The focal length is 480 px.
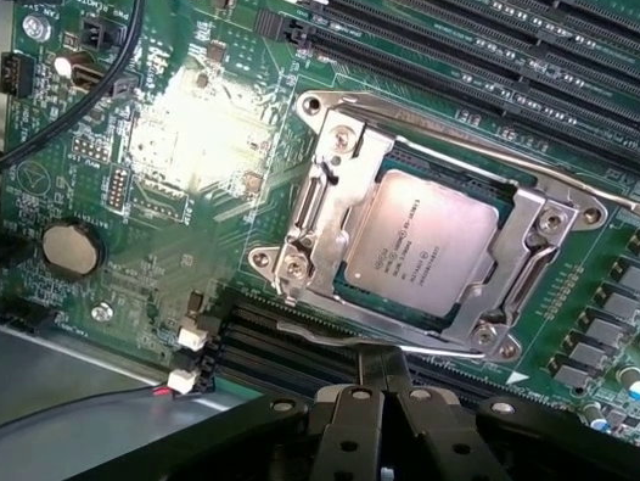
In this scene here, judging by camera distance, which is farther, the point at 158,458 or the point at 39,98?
the point at 39,98

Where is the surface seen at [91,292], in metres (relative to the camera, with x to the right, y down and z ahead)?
(-0.087, 0.020, 0.186)

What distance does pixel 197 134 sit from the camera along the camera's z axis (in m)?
0.155

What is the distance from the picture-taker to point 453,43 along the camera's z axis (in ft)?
0.419

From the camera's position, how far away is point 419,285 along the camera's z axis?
155 mm

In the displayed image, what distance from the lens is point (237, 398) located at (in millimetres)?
190

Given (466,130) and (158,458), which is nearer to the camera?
(158,458)

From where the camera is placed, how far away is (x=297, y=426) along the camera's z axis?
101 millimetres

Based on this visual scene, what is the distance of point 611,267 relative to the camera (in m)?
0.151

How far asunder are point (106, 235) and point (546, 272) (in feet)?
0.502

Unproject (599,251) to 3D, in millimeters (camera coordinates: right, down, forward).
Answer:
(90, 4, 149)

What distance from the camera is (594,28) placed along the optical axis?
12.0cm

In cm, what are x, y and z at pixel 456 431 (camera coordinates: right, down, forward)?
(2.6, 3.6, 9.0)

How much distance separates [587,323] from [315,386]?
0.098 metres

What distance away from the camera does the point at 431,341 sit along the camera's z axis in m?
0.168

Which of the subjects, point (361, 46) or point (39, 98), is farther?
point (39, 98)

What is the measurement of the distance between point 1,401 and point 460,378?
0.159 meters

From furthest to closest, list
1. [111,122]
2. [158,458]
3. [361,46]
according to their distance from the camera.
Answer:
[111,122], [361,46], [158,458]

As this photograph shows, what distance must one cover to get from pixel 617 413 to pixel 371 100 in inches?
5.67

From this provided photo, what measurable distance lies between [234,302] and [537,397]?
4.61 inches

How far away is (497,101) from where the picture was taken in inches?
5.29

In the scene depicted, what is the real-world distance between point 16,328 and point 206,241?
83mm

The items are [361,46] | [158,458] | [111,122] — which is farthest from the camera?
[111,122]
